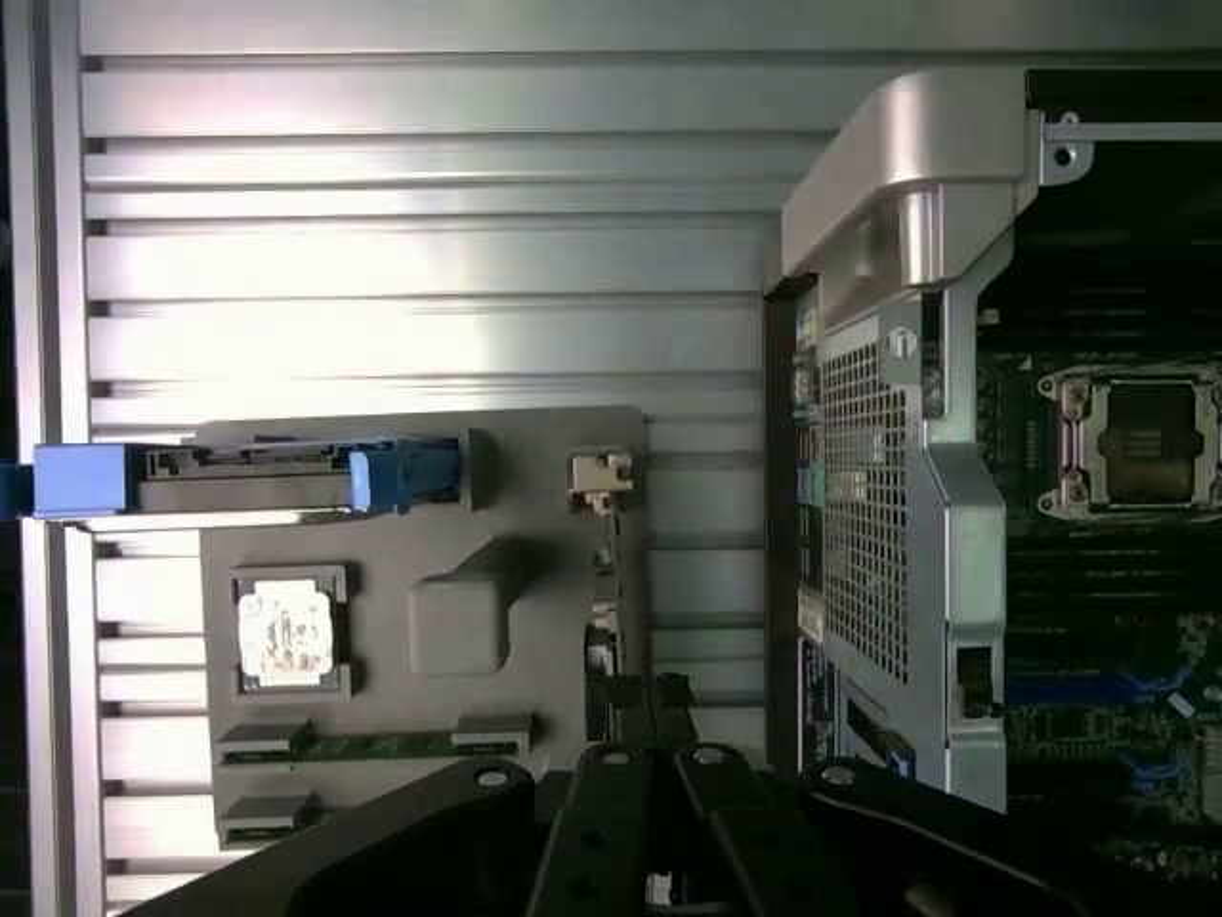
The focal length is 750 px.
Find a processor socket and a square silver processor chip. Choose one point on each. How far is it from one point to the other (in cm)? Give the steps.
Processor socket: pixel (1138, 428), depth ≈ 35.5 cm
Square silver processor chip: pixel (287, 625), depth ≈ 34.9 cm
Offset across the image ≈ 41.3 cm
Depth offset = 35.5 - 34.9 = 0.6 cm
Straight-line distance = √(offset across the image² + depth offset²) = √(41.3² + 0.6²) = 41.3 cm
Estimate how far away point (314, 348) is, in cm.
36.7
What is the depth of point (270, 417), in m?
0.367
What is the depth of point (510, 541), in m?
0.359
